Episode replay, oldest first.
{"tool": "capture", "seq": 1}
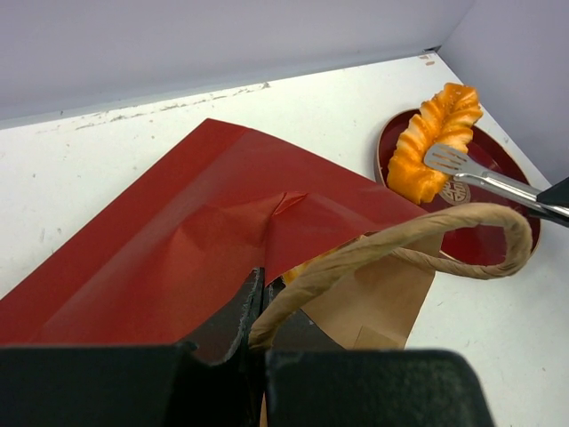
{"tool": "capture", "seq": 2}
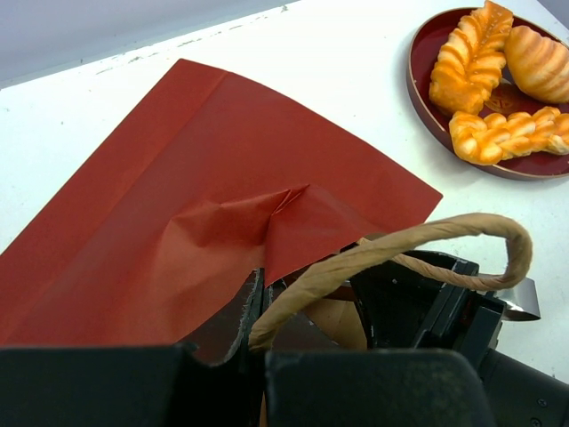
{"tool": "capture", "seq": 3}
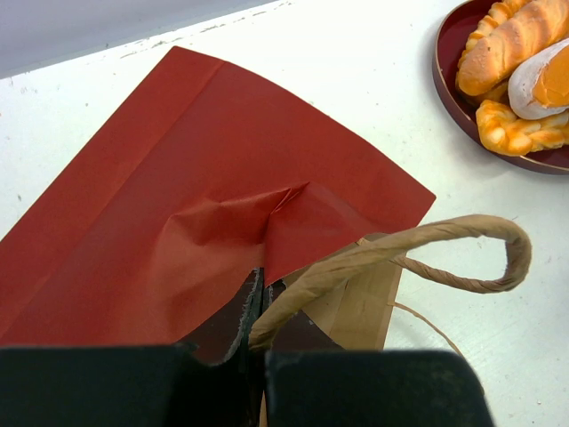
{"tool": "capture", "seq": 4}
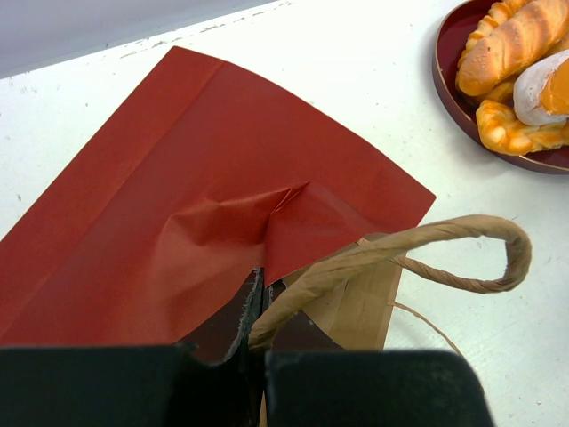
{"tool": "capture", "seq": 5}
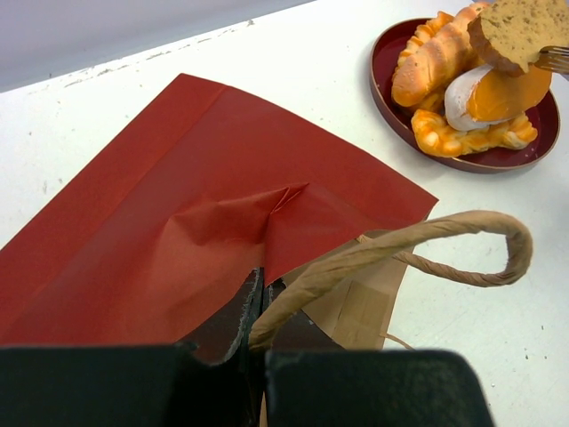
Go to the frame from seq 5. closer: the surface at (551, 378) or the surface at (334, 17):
The surface at (551, 378)
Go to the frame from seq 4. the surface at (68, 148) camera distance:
378mm
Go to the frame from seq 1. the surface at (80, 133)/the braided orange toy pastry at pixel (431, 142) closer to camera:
The surface at (80, 133)
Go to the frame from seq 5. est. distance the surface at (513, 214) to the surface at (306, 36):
399mm
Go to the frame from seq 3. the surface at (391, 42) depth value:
489mm
